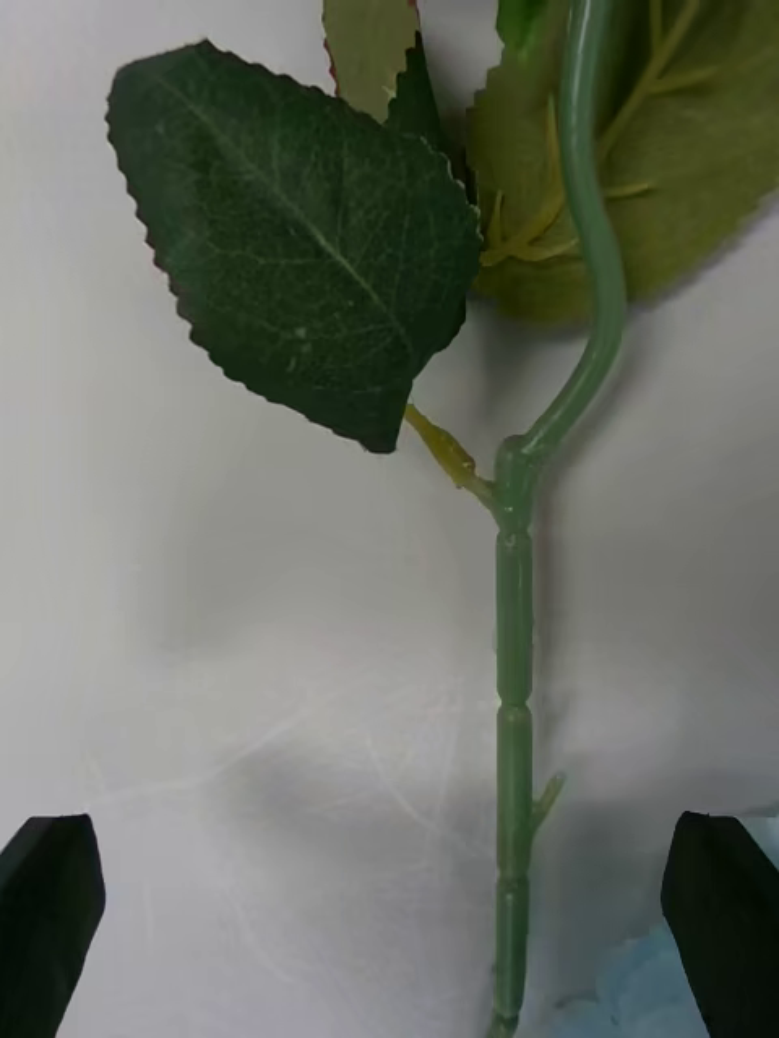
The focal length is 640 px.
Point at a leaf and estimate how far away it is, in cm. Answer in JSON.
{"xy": [312, 253], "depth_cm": 6.7}
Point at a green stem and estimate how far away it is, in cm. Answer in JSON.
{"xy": [518, 466], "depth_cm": 9.7}
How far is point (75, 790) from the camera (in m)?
0.145
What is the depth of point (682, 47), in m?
0.083
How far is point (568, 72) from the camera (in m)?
0.077
